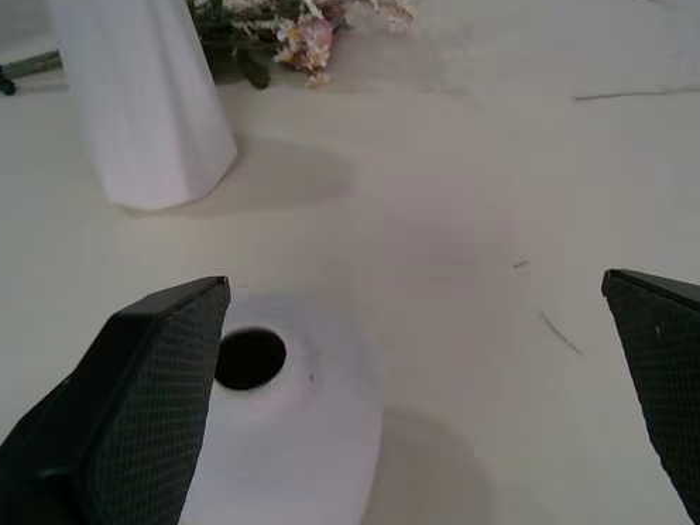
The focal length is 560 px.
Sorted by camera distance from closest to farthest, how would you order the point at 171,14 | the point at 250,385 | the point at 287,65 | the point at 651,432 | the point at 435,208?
the point at 651,432 < the point at 250,385 < the point at 171,14 < the point at 435,208 < the point at 287,65

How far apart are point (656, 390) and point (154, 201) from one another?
252 mm

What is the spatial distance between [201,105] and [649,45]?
34.6 cm

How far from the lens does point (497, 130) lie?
13.42 inches

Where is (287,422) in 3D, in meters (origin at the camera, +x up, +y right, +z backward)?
(-0.037, -0.015, -0.132)

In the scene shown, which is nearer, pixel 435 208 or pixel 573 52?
pixel 435 208

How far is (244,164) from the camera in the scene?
12.37 inches

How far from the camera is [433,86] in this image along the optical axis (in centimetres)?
36.6

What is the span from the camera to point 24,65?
346mm

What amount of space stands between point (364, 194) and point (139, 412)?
24.4 centimetres

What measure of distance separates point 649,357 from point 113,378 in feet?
0.255

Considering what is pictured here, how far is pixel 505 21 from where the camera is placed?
0.421 meters

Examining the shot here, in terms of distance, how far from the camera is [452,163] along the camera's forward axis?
1.052 ft

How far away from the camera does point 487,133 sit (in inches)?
13.33

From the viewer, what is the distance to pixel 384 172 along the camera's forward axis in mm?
314

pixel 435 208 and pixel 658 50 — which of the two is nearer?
pixel 435 208

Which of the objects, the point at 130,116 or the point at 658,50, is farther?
the point at 658,50

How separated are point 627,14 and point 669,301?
0.452m

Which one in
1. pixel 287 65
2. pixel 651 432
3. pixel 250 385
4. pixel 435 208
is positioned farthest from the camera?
pixel 287 65

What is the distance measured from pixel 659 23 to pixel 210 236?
1.307ft

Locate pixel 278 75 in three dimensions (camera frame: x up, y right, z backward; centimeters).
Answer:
(12.5, -4.7, -36.7)

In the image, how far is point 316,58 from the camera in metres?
0.352

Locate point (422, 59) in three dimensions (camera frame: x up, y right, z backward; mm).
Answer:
(143, 51, -384)
